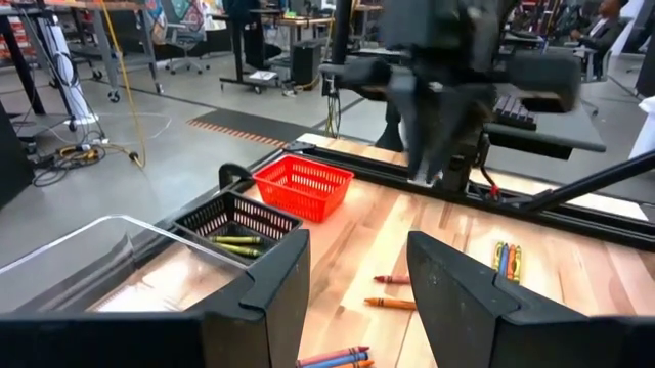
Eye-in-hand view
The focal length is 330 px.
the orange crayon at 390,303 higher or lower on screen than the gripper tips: lower
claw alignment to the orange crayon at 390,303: right 6.5 centimeters; down 22.7 centimeters
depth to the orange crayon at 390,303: 42.1 centimeters
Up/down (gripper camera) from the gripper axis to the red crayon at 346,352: down
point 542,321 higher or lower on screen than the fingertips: lower
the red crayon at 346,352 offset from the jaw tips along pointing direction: 17.9 centimeters
